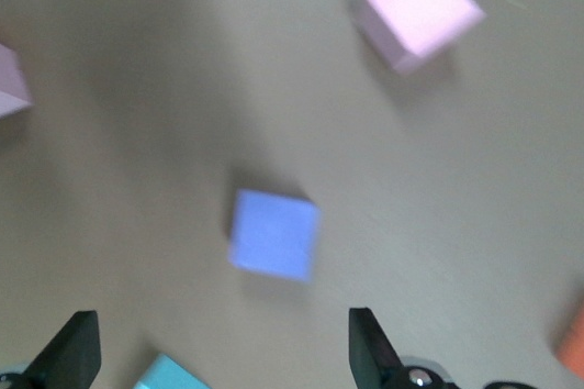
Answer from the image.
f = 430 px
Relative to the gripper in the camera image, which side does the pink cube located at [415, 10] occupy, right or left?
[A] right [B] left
[A]
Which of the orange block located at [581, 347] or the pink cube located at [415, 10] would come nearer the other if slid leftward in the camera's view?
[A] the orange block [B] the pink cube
[A]
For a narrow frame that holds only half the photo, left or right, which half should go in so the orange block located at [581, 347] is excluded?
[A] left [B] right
[A]
